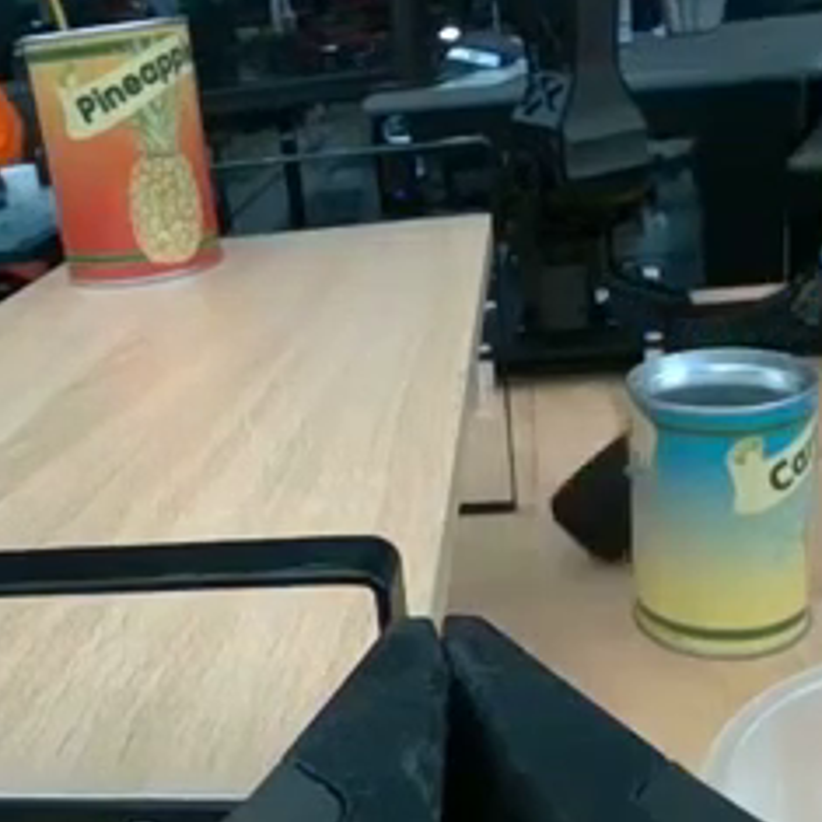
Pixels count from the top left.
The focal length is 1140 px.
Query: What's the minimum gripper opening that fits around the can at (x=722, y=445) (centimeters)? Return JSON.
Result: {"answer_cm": 6.1}
